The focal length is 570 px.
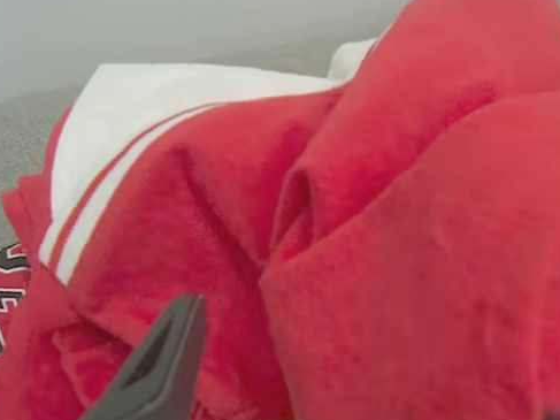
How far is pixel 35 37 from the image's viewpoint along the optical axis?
0.466 metres

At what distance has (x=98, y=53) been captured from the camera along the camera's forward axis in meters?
0.501

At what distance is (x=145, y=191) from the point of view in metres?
0.143

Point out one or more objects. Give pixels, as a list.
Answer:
- clothing (311, 300)

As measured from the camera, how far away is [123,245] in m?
0.146

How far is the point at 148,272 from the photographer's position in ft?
0.478

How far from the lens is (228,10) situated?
537mm

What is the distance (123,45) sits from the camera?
507 mm
